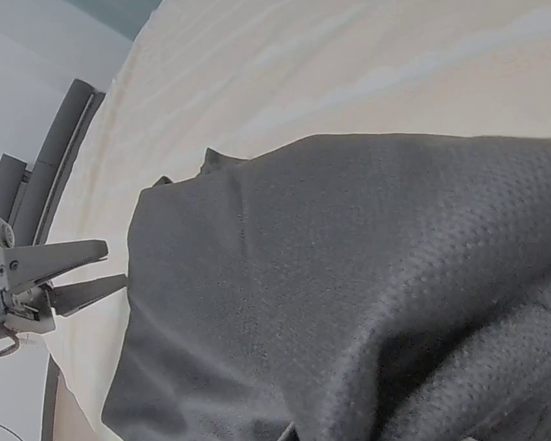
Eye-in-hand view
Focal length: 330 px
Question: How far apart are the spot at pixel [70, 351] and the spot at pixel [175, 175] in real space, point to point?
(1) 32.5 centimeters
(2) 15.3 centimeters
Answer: (1) 32.5 centimeters

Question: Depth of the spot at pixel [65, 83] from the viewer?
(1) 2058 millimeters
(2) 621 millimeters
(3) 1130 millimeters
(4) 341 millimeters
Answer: (1) 2058 millimeters

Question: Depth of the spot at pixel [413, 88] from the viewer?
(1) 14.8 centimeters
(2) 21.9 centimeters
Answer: (1) 14.8 centimeters

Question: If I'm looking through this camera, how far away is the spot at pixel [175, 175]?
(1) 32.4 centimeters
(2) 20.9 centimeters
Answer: (1) 32.4 centimeters

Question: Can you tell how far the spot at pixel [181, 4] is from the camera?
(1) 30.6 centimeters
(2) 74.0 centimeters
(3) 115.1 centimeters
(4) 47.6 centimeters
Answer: (2) 74.0 centimeters

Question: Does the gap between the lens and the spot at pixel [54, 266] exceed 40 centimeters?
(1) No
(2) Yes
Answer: (1) No

